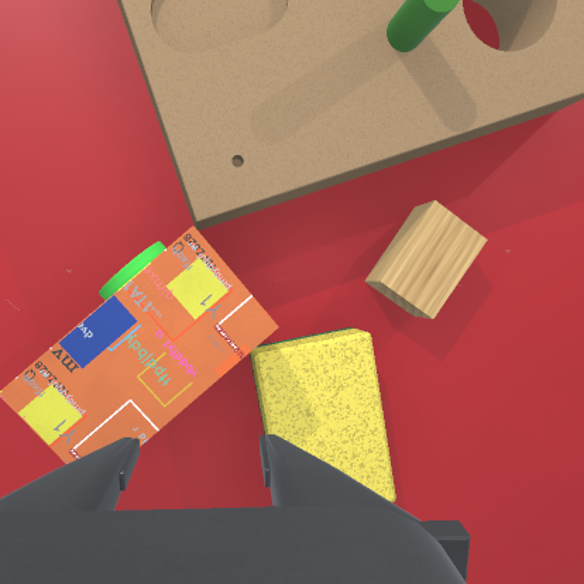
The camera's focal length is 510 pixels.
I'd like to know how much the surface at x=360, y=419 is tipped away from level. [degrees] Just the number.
0
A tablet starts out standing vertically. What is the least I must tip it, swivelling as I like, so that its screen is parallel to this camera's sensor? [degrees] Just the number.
79
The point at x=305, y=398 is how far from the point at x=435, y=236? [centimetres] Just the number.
10.6
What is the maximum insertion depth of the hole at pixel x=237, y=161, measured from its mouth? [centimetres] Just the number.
0.7
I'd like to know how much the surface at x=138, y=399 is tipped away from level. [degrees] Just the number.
0
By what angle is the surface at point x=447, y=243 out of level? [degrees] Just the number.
0
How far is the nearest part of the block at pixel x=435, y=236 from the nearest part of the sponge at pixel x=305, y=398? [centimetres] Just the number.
2.5
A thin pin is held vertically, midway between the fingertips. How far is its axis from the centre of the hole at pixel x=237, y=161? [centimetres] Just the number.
10.6
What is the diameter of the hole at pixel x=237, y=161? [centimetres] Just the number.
0.5
